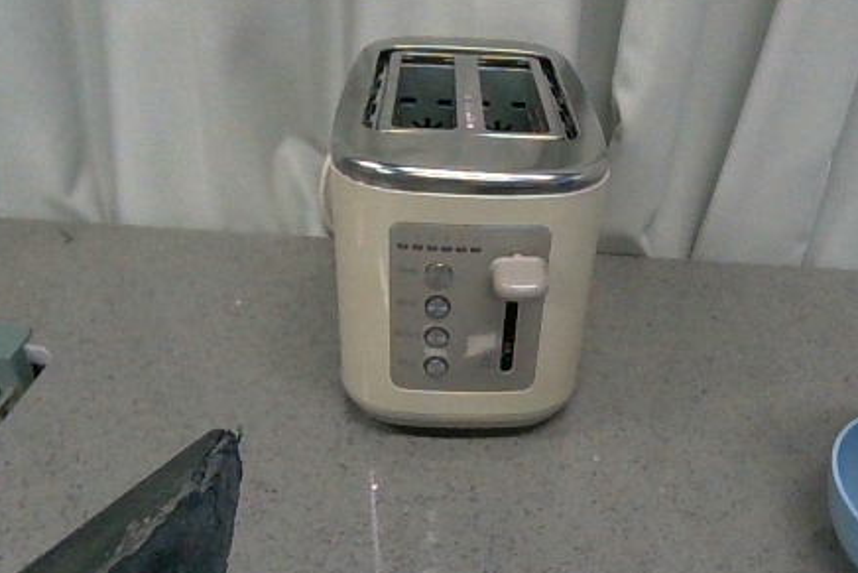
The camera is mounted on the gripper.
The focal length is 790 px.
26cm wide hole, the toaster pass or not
Yes

